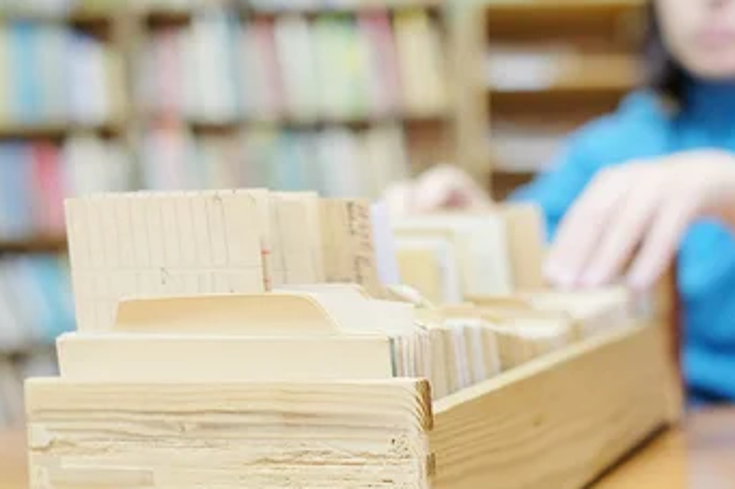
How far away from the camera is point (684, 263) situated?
1557 mm

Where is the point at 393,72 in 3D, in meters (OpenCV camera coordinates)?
(0.08, -0.51, 3.73)

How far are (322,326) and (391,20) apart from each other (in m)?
3.26

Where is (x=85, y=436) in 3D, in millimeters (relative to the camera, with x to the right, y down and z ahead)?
(-134, 91, 605)

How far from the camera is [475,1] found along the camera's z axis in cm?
370

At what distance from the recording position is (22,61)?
3.74 metres

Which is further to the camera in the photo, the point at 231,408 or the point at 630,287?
the point at 630,287

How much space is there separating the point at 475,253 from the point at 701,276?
73cm

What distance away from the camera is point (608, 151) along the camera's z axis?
177 cm

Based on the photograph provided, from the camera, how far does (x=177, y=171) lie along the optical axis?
3734mm

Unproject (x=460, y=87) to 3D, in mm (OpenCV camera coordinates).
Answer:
(273, -463, 3689)

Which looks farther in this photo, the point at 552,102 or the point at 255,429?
the point at 552,102

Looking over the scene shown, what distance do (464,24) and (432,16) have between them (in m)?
0.11

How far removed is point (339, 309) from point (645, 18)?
4.63 ft

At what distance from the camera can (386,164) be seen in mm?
3744

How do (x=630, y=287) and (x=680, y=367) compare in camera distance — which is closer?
(x=630, y=287)

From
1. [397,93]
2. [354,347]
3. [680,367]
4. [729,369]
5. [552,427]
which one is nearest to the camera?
[354,347]

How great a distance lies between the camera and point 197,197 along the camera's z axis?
1.91 feet

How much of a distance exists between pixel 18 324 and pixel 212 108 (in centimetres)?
86

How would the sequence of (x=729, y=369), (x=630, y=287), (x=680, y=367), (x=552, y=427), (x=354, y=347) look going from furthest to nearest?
(x=729, y=369)
(x=680, y=367)
(x=630, y=287)
(x=552, y=427)
(x=354, y=347)

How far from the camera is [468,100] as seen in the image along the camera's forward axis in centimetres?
370

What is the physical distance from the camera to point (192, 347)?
0.59 m

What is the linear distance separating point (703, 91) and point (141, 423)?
1280 millimetres
